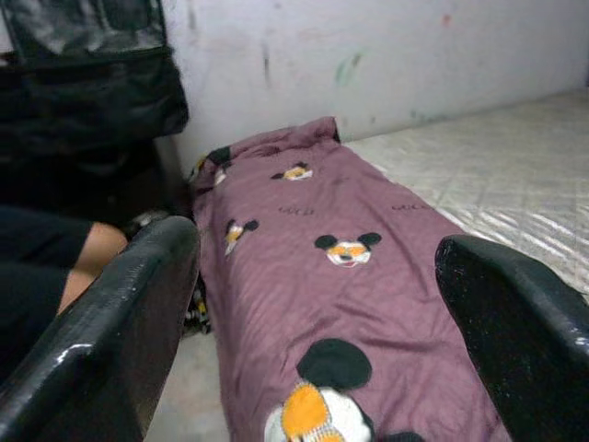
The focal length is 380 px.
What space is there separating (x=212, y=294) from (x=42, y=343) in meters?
1.124

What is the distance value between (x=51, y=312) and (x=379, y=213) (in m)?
0.649

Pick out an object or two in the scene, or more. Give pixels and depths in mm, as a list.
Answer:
- hanging blanket (340, 286): 646 mm

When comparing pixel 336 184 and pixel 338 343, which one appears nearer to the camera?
pixel 338 343

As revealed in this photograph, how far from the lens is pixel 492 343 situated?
0.077 metres

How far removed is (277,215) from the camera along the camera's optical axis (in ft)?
3.048

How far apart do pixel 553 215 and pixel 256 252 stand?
2.084ft

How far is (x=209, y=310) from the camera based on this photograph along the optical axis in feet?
3.863

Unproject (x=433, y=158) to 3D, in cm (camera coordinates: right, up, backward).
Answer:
(43.6, 19.9, -119.1)

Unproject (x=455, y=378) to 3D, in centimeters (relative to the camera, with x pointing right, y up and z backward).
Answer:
(19.2, -19.0, -45.1)

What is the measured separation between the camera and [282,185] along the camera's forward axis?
1.085 m

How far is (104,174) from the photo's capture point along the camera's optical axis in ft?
3.088

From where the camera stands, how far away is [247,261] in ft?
2.556

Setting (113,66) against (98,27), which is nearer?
(113,66)

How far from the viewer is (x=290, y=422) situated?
1.499ft

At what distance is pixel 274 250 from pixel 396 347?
0.352 metres

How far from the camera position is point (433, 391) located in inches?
17.54
